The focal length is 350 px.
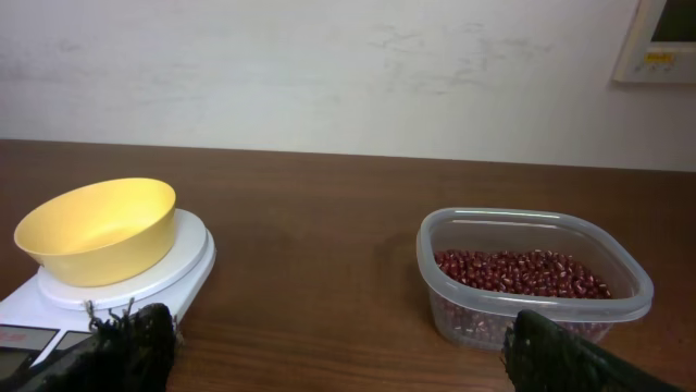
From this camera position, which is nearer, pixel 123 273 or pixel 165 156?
pixel 123 273

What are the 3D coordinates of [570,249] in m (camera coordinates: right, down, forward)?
(0.202, 0.049, 0.313)

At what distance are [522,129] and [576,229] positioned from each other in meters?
0.317

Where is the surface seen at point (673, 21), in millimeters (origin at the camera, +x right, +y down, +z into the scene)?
(447, -236, 477)

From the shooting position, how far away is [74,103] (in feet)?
2.112

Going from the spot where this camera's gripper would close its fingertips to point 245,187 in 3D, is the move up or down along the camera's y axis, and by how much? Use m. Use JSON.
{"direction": "up", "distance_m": 0.046}

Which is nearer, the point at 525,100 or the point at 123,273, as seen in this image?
the point at 123,273

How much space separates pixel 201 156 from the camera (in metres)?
0.627

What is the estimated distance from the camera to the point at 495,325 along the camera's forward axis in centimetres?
25.8

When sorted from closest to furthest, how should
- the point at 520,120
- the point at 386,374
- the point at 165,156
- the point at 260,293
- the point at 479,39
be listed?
1. the point at 386,374
2. the point at 260,293
3. the point at 479,39
4. the point at 520,120
5. the point at 165,156

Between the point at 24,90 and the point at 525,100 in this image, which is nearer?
the point at 525,100

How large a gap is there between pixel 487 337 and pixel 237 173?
433 millimetres

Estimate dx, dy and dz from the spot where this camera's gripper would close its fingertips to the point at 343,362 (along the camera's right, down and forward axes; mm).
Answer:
(-1, 95, 180)

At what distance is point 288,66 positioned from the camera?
57.2 cm

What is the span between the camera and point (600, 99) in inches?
21.39

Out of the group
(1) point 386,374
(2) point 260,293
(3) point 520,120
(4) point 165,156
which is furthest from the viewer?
(4) point 165,156

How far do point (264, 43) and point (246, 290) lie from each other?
399 millimetres

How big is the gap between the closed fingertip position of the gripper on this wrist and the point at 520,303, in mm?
182

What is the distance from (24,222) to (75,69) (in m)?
0.454

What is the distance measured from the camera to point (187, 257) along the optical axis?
0.324m

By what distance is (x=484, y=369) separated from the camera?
0.269 metres

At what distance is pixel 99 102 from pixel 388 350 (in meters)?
0.667

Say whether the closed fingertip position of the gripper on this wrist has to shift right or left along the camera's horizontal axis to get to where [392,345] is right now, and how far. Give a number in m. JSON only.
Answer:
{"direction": "right", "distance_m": 0.039}

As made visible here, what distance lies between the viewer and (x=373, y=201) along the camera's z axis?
1.604 feet

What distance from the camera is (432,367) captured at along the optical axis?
0.271m

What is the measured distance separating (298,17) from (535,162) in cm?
45.7

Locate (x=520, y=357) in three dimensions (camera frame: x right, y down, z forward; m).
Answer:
(0.045, 0.041, 0.090)
